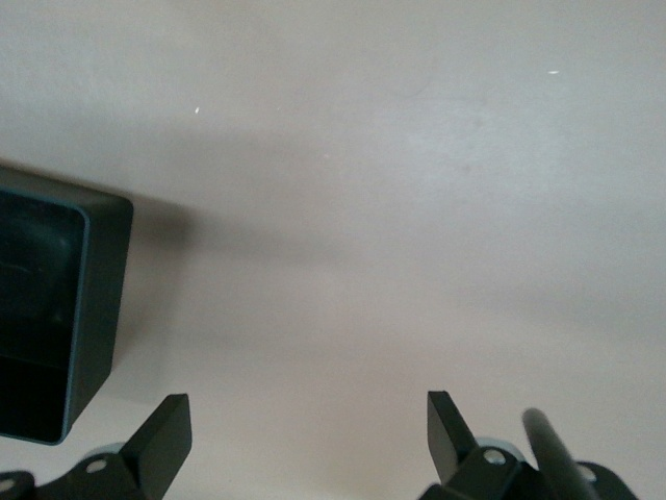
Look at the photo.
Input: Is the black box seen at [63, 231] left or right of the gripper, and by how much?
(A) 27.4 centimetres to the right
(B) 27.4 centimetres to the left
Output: (B)
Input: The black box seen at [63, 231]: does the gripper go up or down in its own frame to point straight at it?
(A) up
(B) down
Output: (A)
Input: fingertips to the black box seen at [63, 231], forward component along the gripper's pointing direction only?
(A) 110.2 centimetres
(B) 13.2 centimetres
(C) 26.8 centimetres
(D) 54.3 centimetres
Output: (C)
